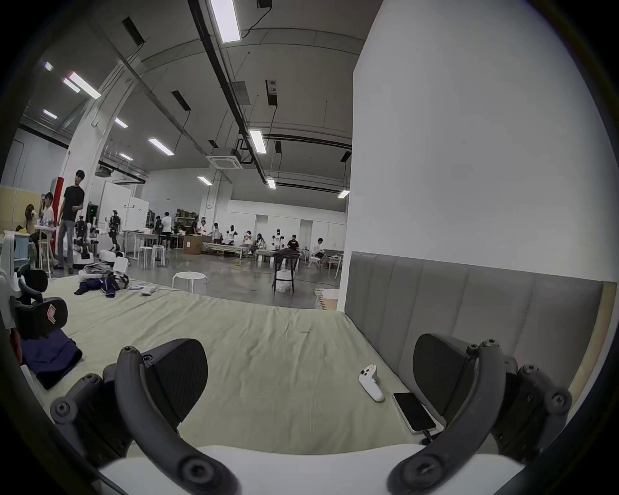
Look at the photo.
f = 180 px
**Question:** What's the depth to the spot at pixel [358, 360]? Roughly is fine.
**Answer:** 56 centimetres

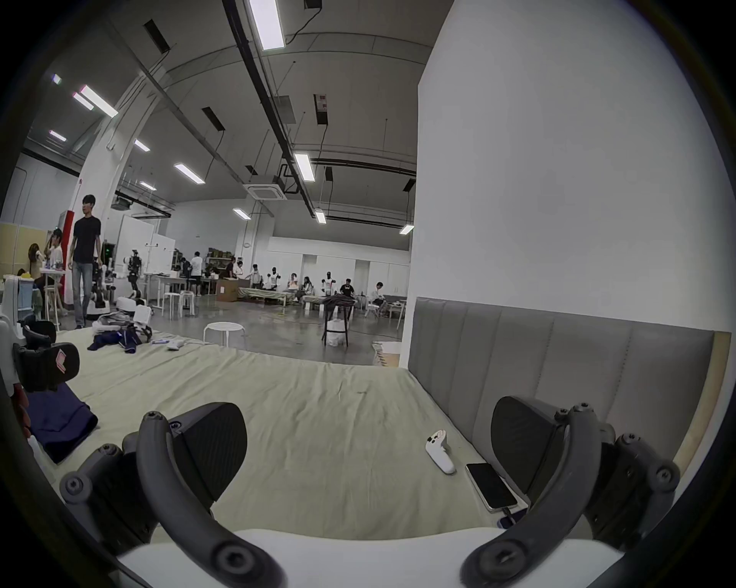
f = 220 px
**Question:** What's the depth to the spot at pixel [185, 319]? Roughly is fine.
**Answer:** 314 centimetres

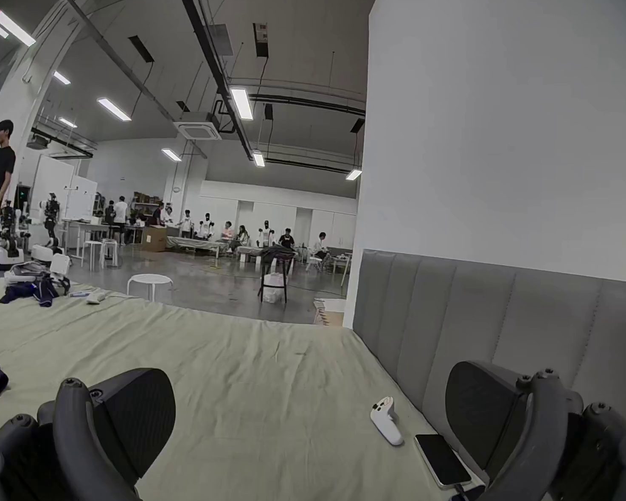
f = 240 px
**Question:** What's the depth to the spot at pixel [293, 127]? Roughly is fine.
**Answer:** 748 centimetres

